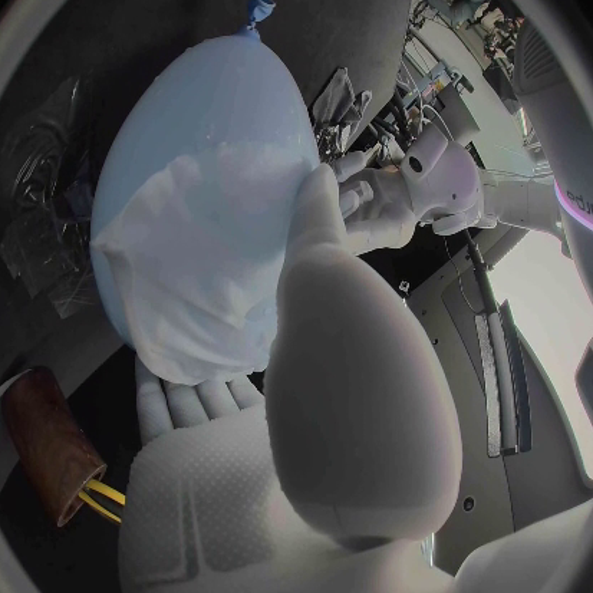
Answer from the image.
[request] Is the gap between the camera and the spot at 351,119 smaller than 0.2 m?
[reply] No
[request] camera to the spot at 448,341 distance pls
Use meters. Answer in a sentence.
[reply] The spot at 448,341 lies at roughly 1.59 m from the camera.
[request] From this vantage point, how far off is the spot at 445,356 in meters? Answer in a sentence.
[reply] From the lens, the spot at 445,356 is about 1.51 m away.
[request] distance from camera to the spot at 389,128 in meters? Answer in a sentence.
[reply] Relative to the camera, the spot at 389,128 sits at a depth of 0.60 m.
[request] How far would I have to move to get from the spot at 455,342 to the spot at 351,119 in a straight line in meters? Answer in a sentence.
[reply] The distance of the spot at 455,342 from the spot at 351,119 is about 1.96 m.
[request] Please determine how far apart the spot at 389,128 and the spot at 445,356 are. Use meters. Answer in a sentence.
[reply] The distance separating the spot at 389,128 and the spot at 445,356 is roughly 1.70 m.
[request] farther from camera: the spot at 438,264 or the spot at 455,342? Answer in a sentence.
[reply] Comparing the spot at 455,342 and the spot at 438,264, the more distant object is the spot at 438,264.
